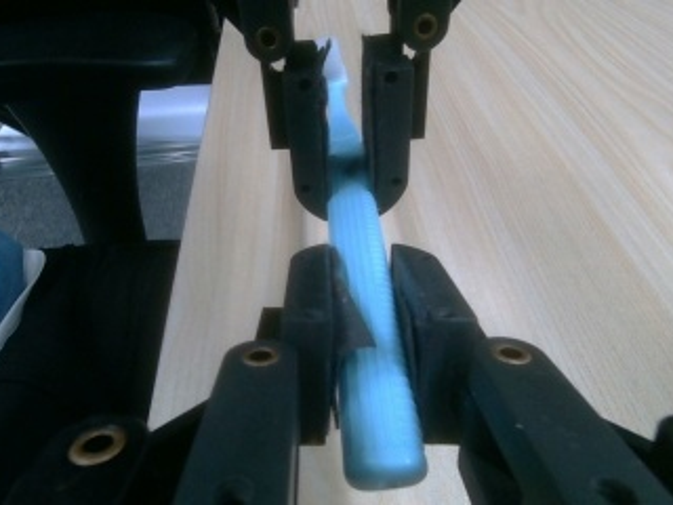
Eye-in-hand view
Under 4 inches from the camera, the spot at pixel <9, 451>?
no
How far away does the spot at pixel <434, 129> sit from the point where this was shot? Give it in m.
0.253 metres
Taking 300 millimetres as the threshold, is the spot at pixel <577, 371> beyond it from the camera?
no
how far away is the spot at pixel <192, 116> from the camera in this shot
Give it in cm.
120.1 centimetres
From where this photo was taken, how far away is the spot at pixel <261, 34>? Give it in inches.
3.7 inches
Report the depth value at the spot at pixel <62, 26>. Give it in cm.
32.2 centimetres
